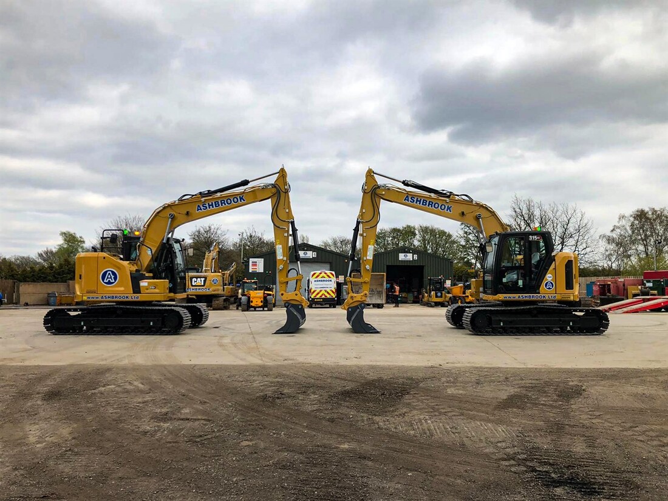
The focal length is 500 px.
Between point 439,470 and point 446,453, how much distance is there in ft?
1.43

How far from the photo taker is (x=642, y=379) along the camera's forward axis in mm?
8383

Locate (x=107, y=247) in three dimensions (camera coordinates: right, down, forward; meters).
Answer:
(-7.59, -0.10, 16.61)

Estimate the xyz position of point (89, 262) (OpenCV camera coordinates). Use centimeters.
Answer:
(-764, 36, 1548)

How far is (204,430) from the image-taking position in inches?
219

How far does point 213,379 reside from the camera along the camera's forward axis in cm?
830

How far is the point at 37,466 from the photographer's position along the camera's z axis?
4.57 metres

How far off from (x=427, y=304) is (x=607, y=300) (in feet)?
41.9

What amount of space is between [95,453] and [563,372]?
7734 millimetres

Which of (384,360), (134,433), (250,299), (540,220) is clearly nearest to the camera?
(134,433)

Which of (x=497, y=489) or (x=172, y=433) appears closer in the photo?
(x=497, y=489)

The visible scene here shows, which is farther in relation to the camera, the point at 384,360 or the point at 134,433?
the point at 384,360

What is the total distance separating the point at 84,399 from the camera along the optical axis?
698cm

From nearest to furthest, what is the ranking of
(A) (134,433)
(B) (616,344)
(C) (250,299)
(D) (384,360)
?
(A) (134,433)
(D) (384,360)
(B) (616,344)
(C) (250,299)

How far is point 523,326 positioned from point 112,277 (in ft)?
42.2

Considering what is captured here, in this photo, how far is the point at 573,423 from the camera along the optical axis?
5.89 m

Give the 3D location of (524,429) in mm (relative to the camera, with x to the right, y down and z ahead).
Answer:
(2193, 2057, 5703)

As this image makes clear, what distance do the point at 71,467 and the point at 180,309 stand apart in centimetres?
1163

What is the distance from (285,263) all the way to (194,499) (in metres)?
12.1

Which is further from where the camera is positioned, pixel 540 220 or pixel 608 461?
pixel 540 220

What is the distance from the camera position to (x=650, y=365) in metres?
9.80

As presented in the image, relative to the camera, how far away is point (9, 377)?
8516mm

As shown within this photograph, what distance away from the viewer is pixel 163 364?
32.4ft
